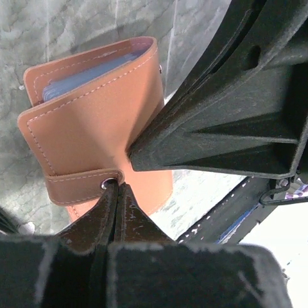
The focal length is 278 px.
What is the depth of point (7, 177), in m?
0.139
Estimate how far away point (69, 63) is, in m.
0.131
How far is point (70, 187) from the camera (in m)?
0.141
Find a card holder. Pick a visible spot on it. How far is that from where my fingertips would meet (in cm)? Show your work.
Where the fingertips would meet: pixel (120, 188), depth ≈ 14.9 cm
Card holder: pixel (94, 128), depth ≈ 13.2 cm
Ahead = object depth - fingertip depth = 13.2 - 14.9 = -1.7 cm
Right of the fingertips ≈ -1.1 cm
Down from the fingertips ≈ -3.0 cm
Straight-line distance = √(ahead² + right² + down²) = √((-1.7)² + (-1.1)² + (-3.0)²) = 3.6 cm
